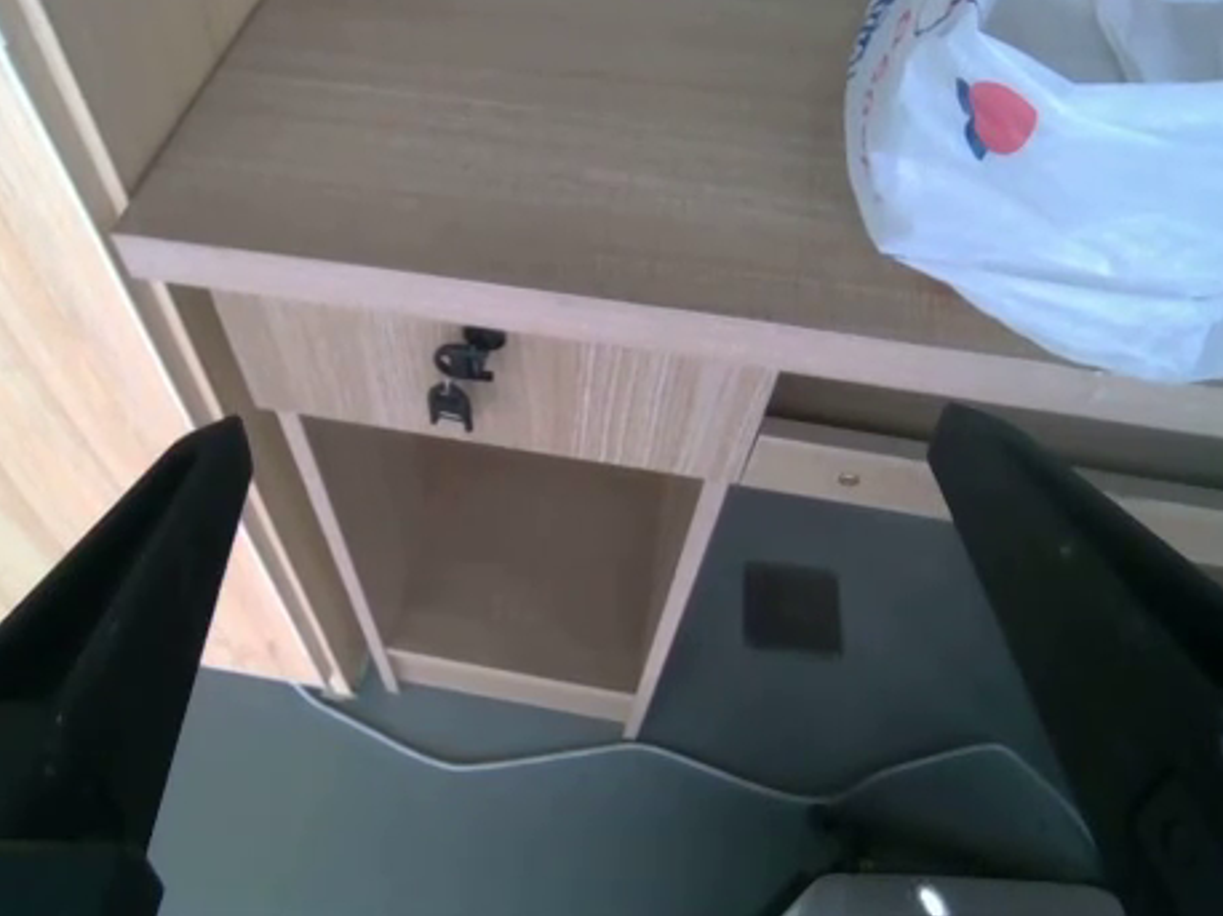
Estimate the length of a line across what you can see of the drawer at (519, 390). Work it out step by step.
Physical span ≈ 29.2 cm
Edges: (234, 345), (753, 427)
Span in pixels = √((753 − 234)² + (427 − 345)²) = 525 px
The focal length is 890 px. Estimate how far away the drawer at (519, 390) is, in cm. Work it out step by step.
Depth = focal length × physical span / span in pixels = 890 × 29.2 / 525 = 49.5 cm
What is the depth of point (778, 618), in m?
1.088
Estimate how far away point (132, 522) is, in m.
0.104
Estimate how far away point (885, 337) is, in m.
0.381
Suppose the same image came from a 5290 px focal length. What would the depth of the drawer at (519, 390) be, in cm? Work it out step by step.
Depth = focal length × physical span / span in pixels = 5290 × 29.2 / 525 = 294.2 cm
